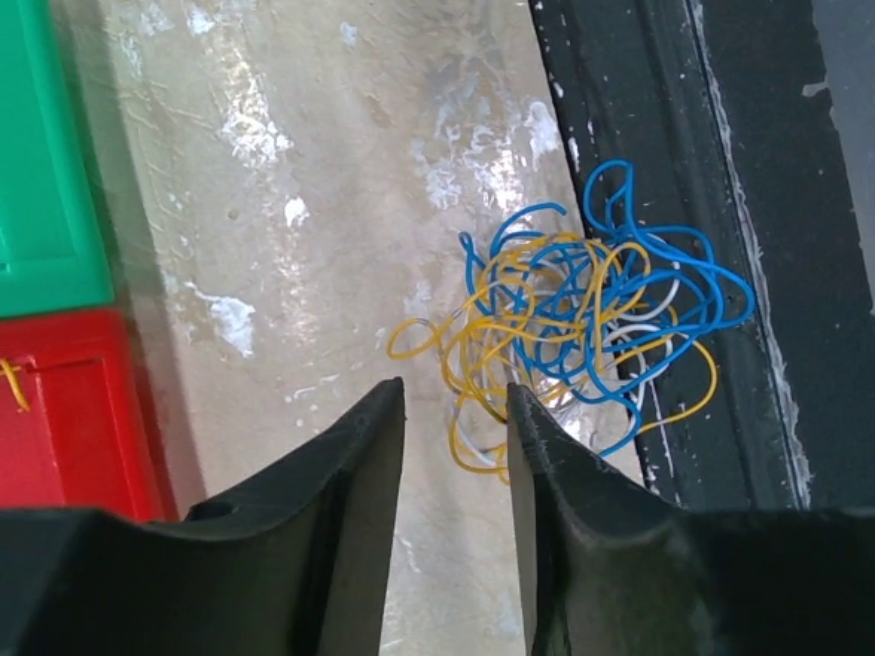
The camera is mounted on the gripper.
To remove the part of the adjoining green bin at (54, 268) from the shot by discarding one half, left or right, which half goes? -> Left
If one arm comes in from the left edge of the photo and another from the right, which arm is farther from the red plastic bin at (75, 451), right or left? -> Right
